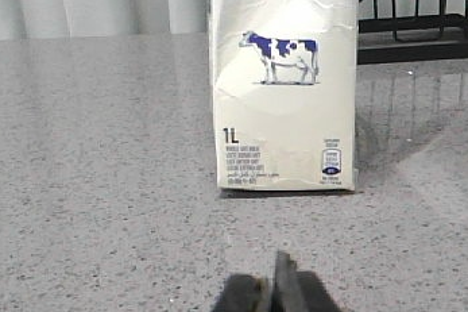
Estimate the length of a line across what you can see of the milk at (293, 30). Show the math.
Physical size ~ 7.2 cm
Endpoints: (209, 30), (356, 30)
Size in pixels = 356 - 209 = 147 px
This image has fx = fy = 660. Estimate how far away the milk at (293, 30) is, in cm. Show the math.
Depth = focal length * physical size / size in pixels = 660 * 7.2 / 147 = 32.3 cm
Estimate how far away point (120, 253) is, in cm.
31.3
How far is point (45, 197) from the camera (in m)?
0.375
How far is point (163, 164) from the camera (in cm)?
41.3
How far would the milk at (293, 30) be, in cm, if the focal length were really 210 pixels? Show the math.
Depth = focal length * physical size / size in pixels = 210 * 7.2 / 147 = 10.3 cm
